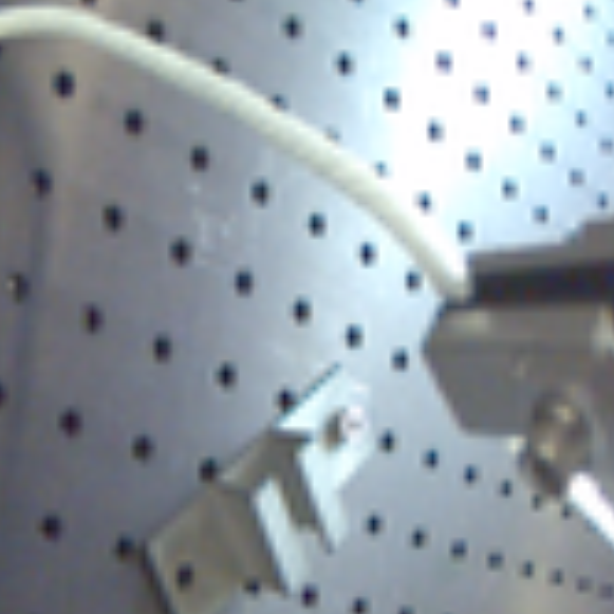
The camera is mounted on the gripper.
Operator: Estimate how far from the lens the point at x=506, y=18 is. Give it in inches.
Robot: 13.7 in.
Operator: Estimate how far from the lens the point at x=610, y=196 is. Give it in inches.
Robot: 15.5 in.
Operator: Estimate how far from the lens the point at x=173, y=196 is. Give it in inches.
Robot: 9.8 in.
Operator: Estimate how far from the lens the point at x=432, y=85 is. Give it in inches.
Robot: 12.5 in.
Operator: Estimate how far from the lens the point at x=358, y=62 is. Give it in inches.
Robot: 11.6 in.
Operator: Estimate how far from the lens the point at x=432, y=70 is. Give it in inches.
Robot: 12.5 in.
